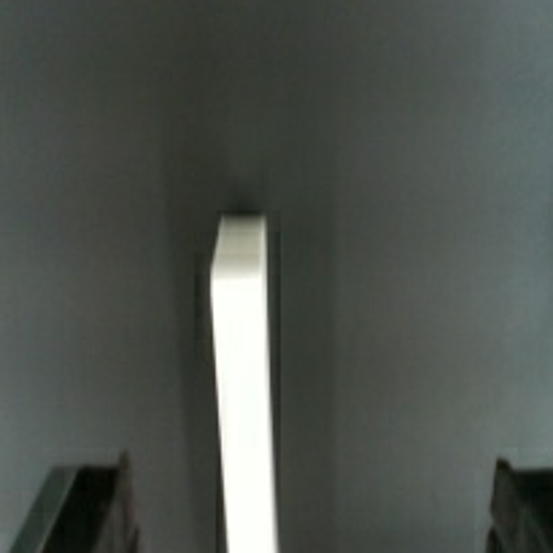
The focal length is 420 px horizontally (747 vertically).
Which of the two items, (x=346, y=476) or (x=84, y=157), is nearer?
(x=84, y=157)

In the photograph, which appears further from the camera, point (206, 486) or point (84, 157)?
point (206, 486)

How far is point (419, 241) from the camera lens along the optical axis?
195mm

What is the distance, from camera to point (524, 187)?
188 mm

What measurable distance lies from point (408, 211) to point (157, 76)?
0.114 m

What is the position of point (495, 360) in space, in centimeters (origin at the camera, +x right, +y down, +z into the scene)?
(10.8, 2.3, 21.0)

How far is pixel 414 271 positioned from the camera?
0.199m

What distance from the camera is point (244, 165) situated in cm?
18.8

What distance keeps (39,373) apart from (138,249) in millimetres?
66

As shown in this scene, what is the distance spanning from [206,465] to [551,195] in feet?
0.596

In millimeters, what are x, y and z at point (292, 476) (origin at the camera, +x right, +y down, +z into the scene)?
(9, 60, 227)

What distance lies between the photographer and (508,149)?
0.184m

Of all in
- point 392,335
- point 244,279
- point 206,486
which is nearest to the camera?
point 244,279

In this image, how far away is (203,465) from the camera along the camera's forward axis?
226 millimetres

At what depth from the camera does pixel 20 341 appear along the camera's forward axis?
21.0 centimetres

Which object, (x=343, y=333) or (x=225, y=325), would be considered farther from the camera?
(x=343, y=333)

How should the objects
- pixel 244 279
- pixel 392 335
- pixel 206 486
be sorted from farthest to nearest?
pixel 206 486
pixel 392 335
pixel 244 279

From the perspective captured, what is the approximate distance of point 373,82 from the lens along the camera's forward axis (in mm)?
178

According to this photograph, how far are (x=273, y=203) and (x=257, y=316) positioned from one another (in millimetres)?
34

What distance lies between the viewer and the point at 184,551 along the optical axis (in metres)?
0.240

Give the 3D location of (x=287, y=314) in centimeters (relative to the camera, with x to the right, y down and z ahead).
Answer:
(0.5, 1.0, 20.5)

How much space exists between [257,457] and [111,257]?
0.085m

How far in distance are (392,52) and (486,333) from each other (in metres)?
0.092
